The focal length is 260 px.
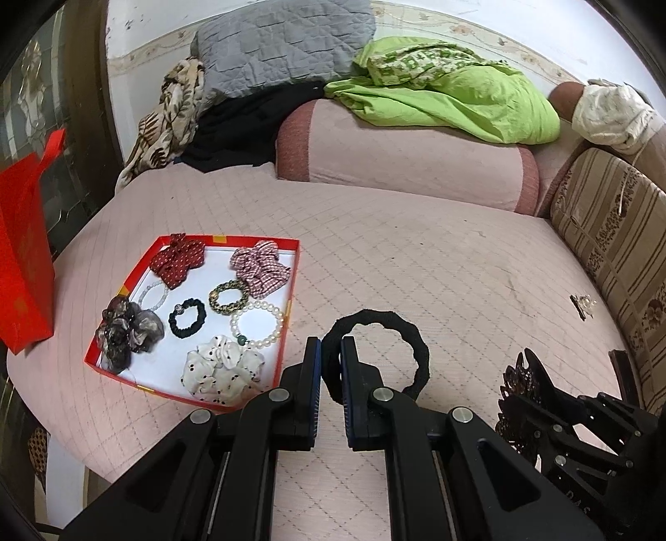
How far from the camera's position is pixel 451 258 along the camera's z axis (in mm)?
421

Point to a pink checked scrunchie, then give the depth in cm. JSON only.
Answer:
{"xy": [260, 266], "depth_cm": 33.5}

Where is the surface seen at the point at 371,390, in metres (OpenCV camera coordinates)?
(0.014, 0.038, 0.080)

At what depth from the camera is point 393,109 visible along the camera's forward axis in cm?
50.2

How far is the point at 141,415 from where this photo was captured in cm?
19.4

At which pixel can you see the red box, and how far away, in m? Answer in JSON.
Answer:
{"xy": [287, 316], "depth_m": 0.282}

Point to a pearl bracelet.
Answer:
(258,325)

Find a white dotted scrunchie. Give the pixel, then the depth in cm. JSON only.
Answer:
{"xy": [222, 370], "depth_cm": 22.7}

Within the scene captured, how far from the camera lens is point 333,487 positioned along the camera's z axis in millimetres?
176

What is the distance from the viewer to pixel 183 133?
2.047ft

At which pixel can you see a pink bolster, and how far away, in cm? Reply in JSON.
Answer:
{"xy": [399, 162], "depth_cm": 58.5}

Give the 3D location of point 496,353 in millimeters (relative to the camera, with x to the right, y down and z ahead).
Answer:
(226, 102, 286)

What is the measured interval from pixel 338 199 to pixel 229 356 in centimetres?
41.9

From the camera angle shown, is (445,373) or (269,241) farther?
(269,241)

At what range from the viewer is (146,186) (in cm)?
57.9

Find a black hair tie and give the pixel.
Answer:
[399, 328]

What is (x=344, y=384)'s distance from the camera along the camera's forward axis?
8.8 centimetres

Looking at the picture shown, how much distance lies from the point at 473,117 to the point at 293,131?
47.9cm

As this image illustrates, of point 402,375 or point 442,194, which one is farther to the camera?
point 442,194

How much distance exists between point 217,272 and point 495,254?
50.4cm

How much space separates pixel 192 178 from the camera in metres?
0.587

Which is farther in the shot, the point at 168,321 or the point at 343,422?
the point at 168,321

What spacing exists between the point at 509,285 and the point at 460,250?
0.117 metres
